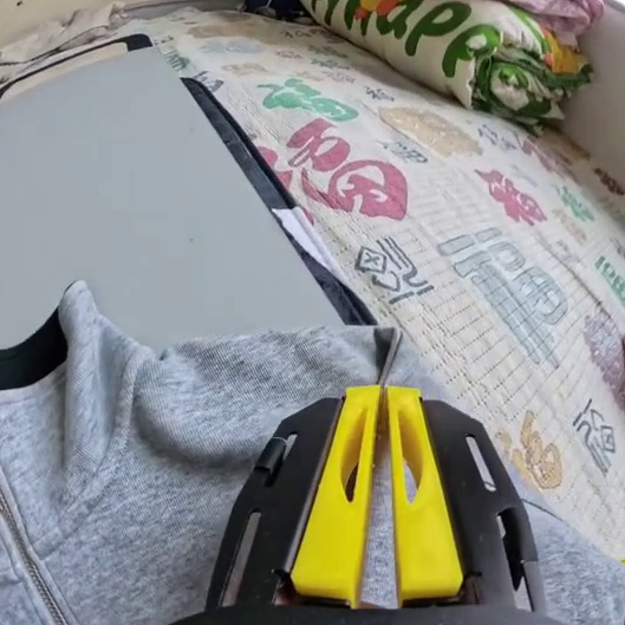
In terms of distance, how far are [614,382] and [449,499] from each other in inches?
13.65

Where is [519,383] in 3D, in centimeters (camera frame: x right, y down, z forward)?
(16.6, 5.2, 22.8)

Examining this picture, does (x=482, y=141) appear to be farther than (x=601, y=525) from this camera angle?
Yes

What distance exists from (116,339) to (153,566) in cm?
11.8

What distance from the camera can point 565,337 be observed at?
27.4 centimetres

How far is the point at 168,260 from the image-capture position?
231 millimetres

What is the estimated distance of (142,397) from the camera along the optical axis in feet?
0.518

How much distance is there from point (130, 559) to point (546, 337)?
1.194ft

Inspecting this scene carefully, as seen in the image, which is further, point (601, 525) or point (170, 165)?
point (170, 165)

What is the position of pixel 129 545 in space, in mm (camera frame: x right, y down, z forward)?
(-95, 103, 122)

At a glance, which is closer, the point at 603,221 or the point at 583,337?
the point at 583,337

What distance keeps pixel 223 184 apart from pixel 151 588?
29.5cm

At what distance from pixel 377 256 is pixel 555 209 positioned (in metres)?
0.415

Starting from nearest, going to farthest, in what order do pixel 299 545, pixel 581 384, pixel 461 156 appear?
1. pixel 299 545
2. pixel 581 384
3. pixel 461 156

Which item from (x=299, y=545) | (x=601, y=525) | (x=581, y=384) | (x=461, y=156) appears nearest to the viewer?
(x=299, y=545)

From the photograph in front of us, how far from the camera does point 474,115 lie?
0.646m

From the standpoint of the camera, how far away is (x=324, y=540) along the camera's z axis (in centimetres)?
6.1

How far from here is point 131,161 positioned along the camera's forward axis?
11.94 inches

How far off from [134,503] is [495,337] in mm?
281

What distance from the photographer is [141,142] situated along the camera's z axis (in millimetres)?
325

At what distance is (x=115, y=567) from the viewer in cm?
11.5

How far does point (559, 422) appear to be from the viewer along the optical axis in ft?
0.697

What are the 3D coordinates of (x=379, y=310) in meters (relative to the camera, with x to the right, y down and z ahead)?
(0.049, -0.002, 0.242)
